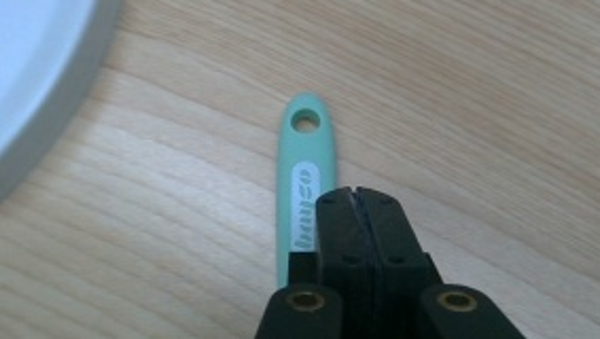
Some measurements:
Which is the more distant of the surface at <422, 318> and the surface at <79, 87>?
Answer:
surface at <79, 87>
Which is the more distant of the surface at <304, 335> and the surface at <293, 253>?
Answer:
surface at <293, 253>
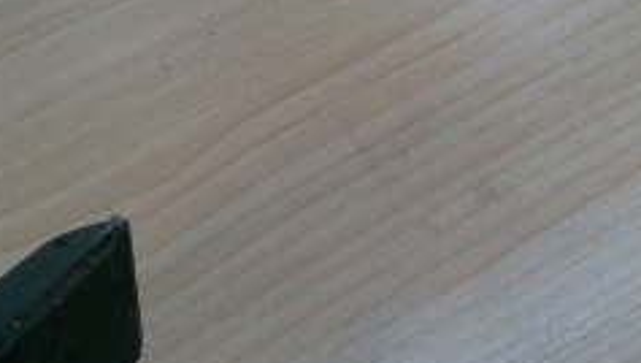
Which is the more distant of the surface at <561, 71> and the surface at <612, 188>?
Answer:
surface at <561, 71>
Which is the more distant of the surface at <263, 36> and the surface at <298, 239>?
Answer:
surface at <263, 36>
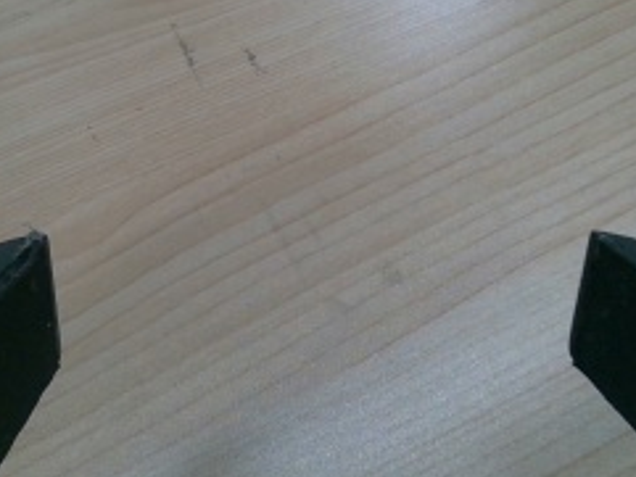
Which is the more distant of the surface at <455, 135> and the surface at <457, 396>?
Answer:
surface at <455, 135>
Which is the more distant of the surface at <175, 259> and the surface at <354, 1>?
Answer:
surface at <354, 1>
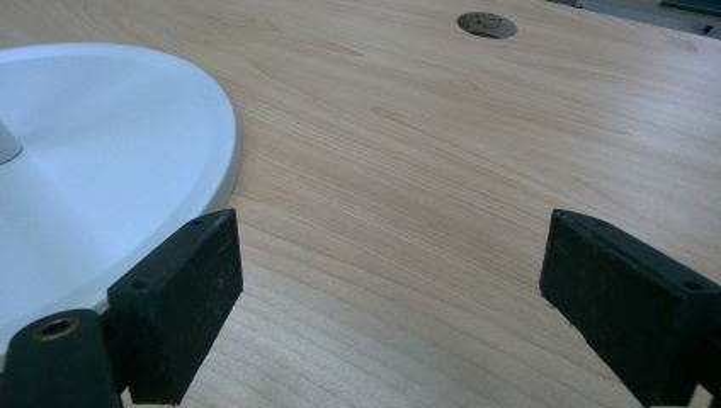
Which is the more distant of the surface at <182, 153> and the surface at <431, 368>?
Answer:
surface at <182, 153>
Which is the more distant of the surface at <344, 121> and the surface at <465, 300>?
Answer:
surface at <344, 121>
